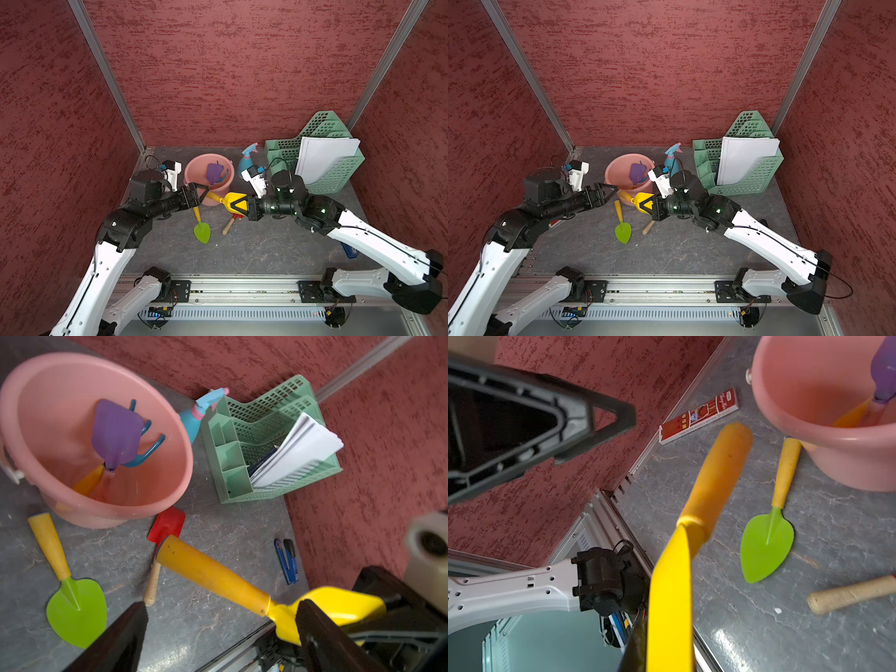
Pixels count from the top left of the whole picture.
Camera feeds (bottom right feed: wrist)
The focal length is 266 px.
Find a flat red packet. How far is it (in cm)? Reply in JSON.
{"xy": [699, 415], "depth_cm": 57.2}
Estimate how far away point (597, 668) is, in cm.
51.2
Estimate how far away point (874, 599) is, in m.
0.303
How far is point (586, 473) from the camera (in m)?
0.698
